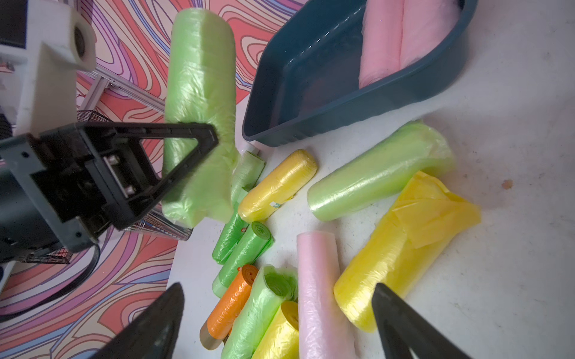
**Question:** what's the in-plane offset to the light green roll @ (200, 99) from the tool tip's line
Use centimetres. Digits only. Positive means right and up.
**Answer:** [-6.1, 7.0]

**Question:** How should the TCP move, along its own three axes, to reach the pink roll @ (326, 339)? Use centimetres. Digits only. Positive means right and up and forward.
**Answer:** [4.8, -13.4, 5.0]

**Question:** distance from camera to the yellow roll @ (428, 214)? Use centimetres. Digits only.
**Answer:** 16.3

